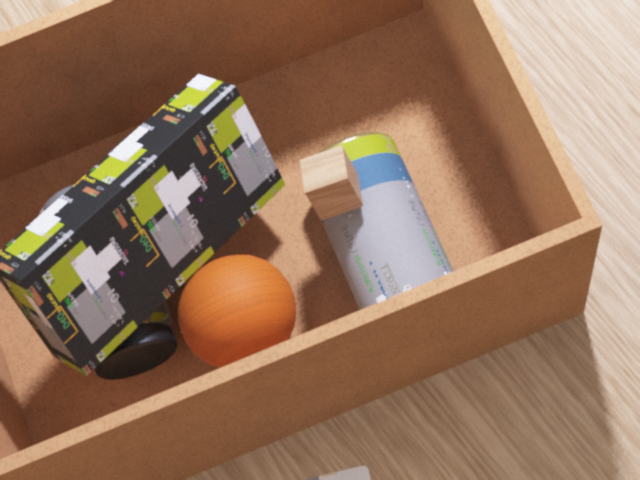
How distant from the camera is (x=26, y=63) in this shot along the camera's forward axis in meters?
0.941

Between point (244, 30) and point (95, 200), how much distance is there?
0.579 feet

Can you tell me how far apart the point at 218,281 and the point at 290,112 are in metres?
0.171

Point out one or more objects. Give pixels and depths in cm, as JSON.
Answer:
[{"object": "box", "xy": [140, 223], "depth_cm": 92.4}]

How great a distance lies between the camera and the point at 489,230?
40.00 inches

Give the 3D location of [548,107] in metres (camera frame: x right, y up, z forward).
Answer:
(0.160, 0.093, 1.045)

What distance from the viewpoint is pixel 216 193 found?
95.8cm

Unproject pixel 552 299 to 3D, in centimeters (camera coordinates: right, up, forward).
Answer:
(14.5, -3.7, 93.3)

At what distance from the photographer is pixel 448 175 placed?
103.3cm

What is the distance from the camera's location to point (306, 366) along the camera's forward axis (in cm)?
86.0

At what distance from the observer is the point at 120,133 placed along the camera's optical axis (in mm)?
1070

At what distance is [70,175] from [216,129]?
0.165 meters

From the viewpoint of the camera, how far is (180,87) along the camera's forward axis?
3.427 feet

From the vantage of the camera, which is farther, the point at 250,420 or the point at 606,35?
the point at 606,35

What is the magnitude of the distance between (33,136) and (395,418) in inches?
12.33

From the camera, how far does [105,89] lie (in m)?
1.007

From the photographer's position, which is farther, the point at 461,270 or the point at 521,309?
the point at 521,309

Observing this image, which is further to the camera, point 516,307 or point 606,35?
point 606,35
